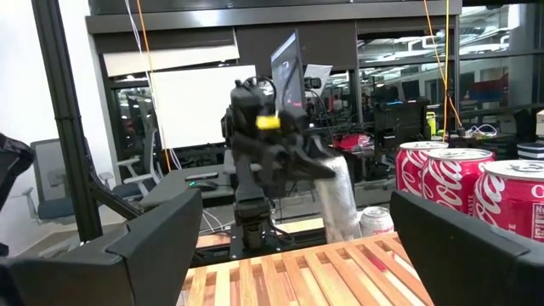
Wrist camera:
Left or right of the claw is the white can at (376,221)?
Right.
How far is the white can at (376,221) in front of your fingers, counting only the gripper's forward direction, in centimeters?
31.7 cm.
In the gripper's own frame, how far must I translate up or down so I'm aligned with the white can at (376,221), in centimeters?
Down: 23.0 cm.
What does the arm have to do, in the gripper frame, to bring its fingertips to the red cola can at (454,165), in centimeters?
Right: 15.1 cm / down: 4.4 cm / forward: 13.5 cm.
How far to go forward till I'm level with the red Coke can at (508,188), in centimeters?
7.0 cm.
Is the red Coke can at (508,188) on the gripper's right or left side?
Right.
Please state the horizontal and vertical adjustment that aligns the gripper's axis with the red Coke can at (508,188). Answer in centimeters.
Right: 14.7 cm / down: 3.3 cm.
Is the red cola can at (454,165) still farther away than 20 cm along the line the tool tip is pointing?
Nope.
